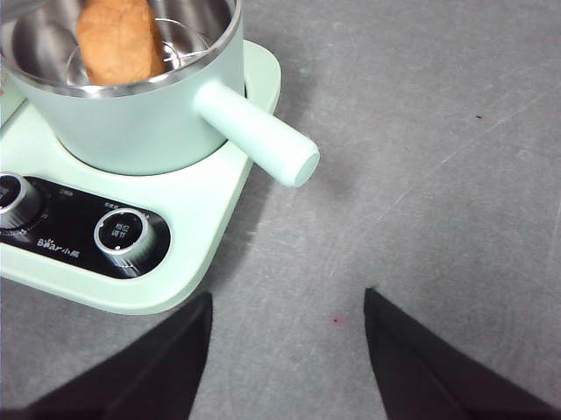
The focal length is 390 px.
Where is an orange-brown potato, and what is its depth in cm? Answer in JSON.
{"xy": [118, 38], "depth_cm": 24.5}
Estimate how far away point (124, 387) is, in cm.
7.2
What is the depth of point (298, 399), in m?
0.276
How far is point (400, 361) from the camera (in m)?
0.091
